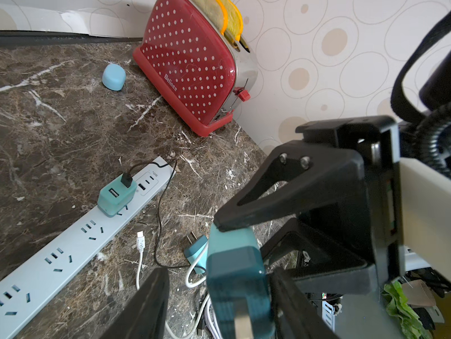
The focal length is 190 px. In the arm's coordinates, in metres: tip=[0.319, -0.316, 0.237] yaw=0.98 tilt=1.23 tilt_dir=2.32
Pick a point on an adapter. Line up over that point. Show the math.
Adapter: pixel (237, 282)
Spot straight below the gripper: (217, 276)
Gap right in the image: about 0.000 m
Gap up in the image: about -0.005 m
Image right, in the arm's axes = (cos(yaw), sin(yaw)) = (cos(0.98), sin(0.98)) = (0.557, 0.830)
Image up, in the arm's axes = (-sin(yaw), cos(yaw)) = (-0.830, 0.557)
Move = gap right * image right + gap up * image up = 0.000 * (0.557, 0.830) + (-0.005) * (-0.830, 0.557) = (0.004, -0.003) m
New position = tip + move = (0.319, -0.316) + (0.004, -0.003) = (0.323, -0.319) m
Distance to move = sqrt(0.004^2 + (-0.003)^2) = 0.005 m
Lined up to begin with (within 0.02 m)? 0.005 < 0.02, so yes
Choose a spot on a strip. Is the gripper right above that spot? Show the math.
Strip: pixel (66, 252)
Spot straight below the gripper: (217, 276)
Gap right in the image: about -0.083 m
Gap up in the image: about 0.049 m
Image right, in the arm's axes = (cos(yaw), sin(yaw)) = (cos(0.98), sin(0.98)) = (0.557, 0.830)
Image up, in the arm's axes = (-sin(yaw), cos(yaw)) = (-0.830, 0.557)
Move = gap right * image right + gap up * image up = -0.083 * (0.557, 0.830) + 0.049 * (-0.830, 0.557) = (-0.087, -0.042) m
New position = tip + move = (0.319, -0.316) + (-0.087, -0.042) = (0.232, -0.358) m
Distance to move = sqrt((-0.087)^2 + (-0.042)^2) = 0.097 m
Lined up (within 0.02 m)? 0.097 >= 0.02, so no
